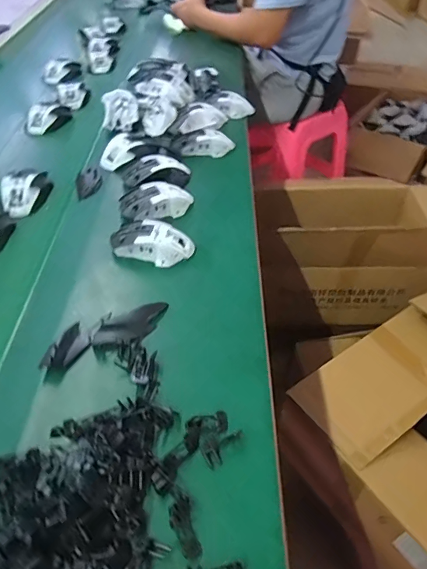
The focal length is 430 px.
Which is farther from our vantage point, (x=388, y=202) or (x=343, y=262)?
(x=388, y=202)

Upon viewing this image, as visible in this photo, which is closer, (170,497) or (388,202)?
(170,497)

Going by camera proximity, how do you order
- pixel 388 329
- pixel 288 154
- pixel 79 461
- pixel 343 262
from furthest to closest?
pixel 288 154
pixel 343 262
pixel 388 329
pixel 79 461

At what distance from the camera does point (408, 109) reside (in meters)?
2.020

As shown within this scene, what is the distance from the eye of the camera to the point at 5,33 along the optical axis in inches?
50.02

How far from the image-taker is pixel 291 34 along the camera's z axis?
123.6 centimetres

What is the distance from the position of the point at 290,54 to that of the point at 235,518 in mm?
1292

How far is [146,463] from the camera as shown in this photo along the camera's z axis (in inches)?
15.28

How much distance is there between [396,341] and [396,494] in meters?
0.296

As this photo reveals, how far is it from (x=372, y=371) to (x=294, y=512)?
1.415 feet

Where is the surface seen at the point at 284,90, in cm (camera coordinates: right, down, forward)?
(21.6, -59.2, 131.7)

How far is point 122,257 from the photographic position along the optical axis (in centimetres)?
60.3

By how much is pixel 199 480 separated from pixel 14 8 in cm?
180.0

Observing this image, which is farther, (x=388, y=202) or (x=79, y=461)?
(x=388, y=202)

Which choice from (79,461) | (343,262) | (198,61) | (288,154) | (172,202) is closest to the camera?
(79,461)

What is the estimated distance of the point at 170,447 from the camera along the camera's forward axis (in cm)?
42.5

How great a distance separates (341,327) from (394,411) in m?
0.424

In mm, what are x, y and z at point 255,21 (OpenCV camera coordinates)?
(113, -713, 1170)

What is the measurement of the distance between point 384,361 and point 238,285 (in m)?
0.430

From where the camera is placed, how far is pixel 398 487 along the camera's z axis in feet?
2.253

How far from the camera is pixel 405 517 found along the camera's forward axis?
0.651 metres

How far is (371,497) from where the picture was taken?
68.4 centimetres

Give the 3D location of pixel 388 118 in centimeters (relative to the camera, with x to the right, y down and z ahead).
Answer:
(80.0, -76.0, 196.7)
